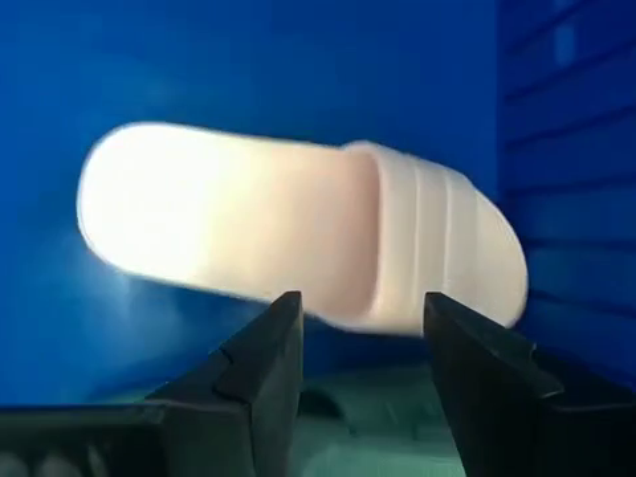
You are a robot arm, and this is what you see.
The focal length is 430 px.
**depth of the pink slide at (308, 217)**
Maybe 224 millimeters.

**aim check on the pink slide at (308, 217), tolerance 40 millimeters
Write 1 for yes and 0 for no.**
1

